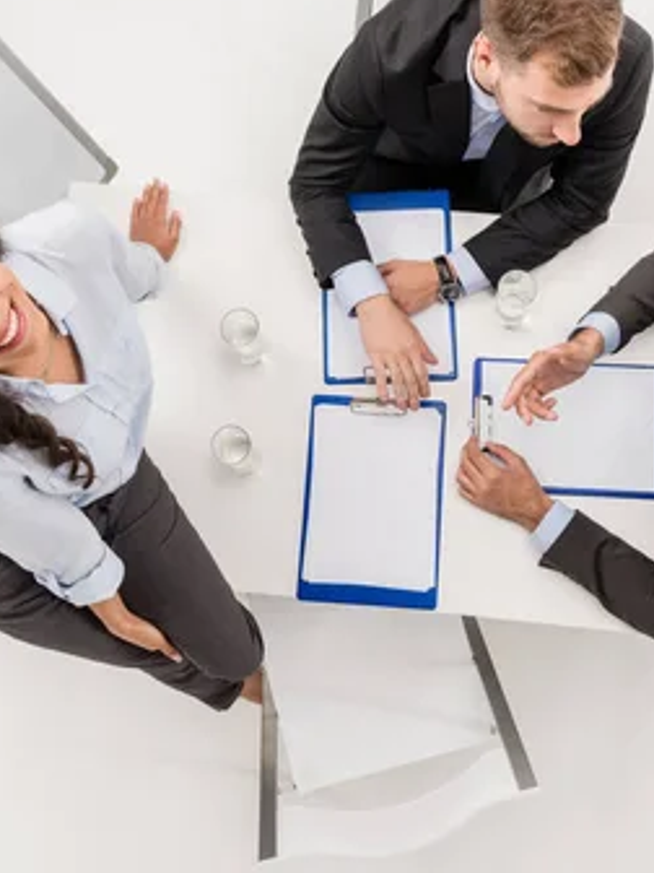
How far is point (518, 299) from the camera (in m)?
1.611
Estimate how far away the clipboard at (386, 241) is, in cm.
172.2
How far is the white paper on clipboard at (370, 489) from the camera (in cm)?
156.1
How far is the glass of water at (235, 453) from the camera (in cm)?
153.7
